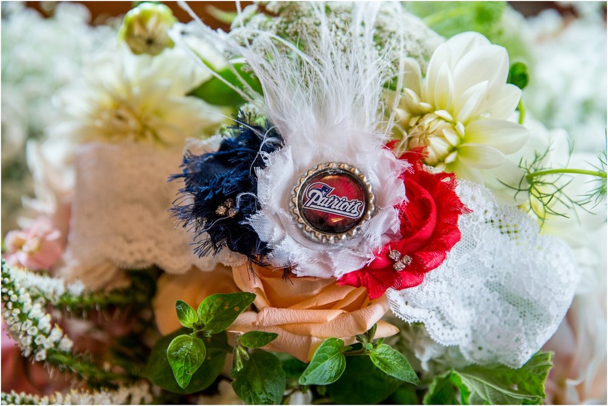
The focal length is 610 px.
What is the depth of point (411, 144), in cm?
23.8
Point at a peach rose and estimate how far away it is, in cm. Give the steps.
Pixel: (307, 310)
Opposite edges: (236, 284), (398, 330)
Apparent span = sqrt((398 - 236)**2 + (330 - 284)**2) = 168 px
Actual span ~ 6.3 cm
Distance = focal length * actual span / apparent span = 610 * 6.3 / 168 = 22.9 cm
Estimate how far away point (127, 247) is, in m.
0.264
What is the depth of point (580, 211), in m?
0.257
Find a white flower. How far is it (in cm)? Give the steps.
Pixel: (137, 100)
Opposite edges: (60, 106), (216, 109)
Apparent span = sqrt((216 - 60)**2 + (109 - 106)**2) = 156 px
Actual span ~ 7.4 cm
Distance = focal length * actual span / apparent span = 610 * 7.4 / 156 = 28.9 cm
